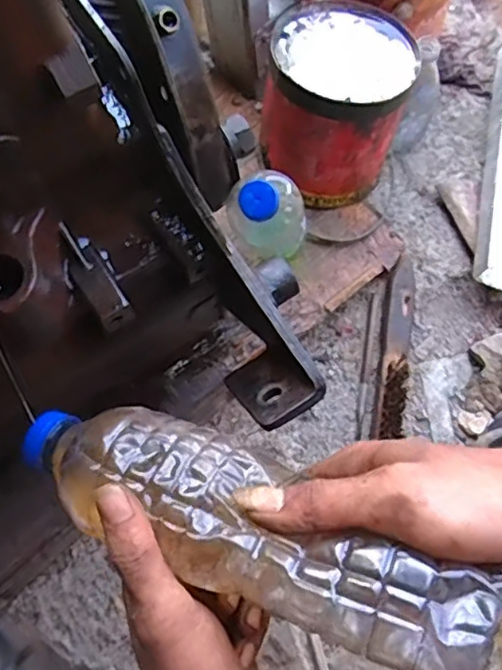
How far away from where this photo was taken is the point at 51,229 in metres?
0.42

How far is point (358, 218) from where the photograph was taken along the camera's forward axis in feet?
2.33

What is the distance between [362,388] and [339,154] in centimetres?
24.7

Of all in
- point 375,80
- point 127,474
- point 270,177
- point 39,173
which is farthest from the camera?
point 375,80

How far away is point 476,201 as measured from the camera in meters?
0.71

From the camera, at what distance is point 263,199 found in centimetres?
48.0

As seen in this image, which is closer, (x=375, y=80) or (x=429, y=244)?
(x=375, y=80)

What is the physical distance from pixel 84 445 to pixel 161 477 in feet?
0.14

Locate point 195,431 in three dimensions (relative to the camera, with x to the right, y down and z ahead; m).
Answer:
(-0.026, 0.046, 0.298)

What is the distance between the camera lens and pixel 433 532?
0.23 meters

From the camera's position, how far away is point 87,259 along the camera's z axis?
1.424ft

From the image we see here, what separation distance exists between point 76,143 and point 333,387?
40.6cm

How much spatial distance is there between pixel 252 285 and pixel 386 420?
297 mm

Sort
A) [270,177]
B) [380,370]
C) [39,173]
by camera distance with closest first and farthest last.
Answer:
[39,173] < [270,177] < [380,370]

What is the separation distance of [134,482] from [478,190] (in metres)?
0.59

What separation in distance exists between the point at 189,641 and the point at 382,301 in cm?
50.1

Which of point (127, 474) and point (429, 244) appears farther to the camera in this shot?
point (429, 244)

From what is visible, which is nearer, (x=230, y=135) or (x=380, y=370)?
(x=230, y=135)

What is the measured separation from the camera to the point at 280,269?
415mm

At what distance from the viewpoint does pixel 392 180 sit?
2.425ft

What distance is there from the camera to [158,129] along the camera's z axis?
15.70 inches

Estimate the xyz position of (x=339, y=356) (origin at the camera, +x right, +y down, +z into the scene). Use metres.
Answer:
(0.098, 0.024, 0.691)

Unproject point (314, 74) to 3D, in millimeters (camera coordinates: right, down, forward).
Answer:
(60, -248, 596)
